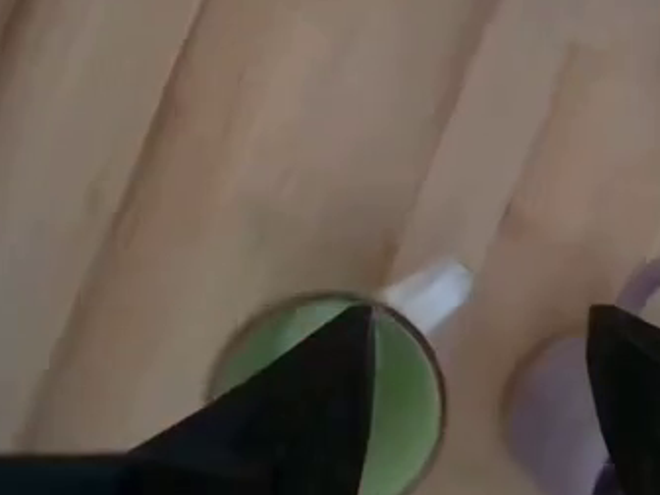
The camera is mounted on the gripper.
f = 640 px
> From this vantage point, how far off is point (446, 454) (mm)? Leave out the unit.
348
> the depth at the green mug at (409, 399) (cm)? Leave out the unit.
23.6
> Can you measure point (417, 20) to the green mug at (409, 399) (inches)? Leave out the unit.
7.7
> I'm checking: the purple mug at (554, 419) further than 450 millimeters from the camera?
Nope.
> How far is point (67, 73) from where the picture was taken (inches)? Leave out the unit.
12.6
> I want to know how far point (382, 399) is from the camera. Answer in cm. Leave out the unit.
23.8
